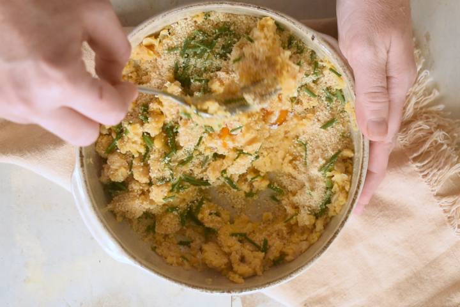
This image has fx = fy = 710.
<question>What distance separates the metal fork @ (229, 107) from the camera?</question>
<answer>~18.6 inches</answer>
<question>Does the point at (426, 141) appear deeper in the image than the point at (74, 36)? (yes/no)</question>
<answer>yes</answer>
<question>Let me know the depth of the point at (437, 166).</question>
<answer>~21.8 inches</answer>
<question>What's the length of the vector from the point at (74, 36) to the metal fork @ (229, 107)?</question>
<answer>~5.0 inches</answer>
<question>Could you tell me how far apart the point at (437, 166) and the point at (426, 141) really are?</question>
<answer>~0.8 inches</answer>
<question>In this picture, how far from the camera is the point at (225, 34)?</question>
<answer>~19.7 inches</answer>
